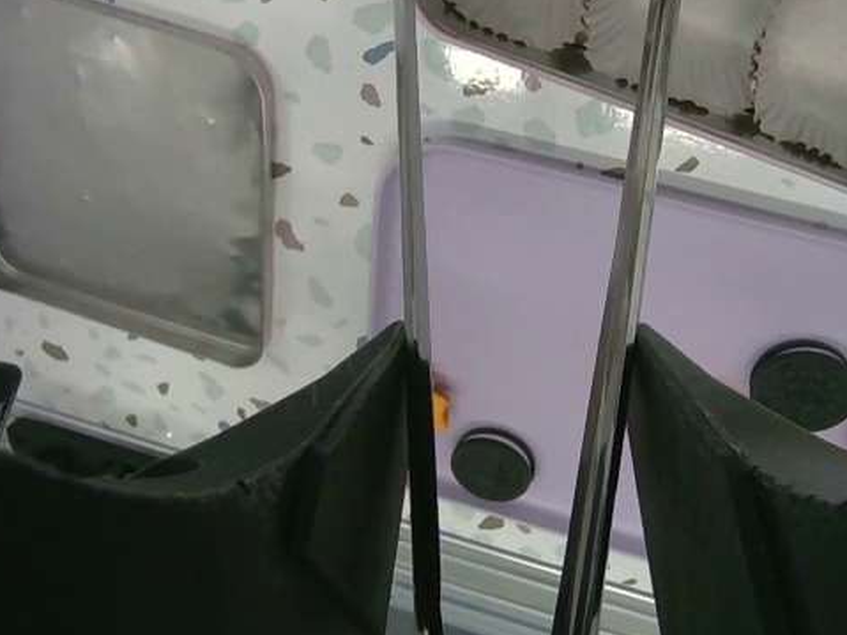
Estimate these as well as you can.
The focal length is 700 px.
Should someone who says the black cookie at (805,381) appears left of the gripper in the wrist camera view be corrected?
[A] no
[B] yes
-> B
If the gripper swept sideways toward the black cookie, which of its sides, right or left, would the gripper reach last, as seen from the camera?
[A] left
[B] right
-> B
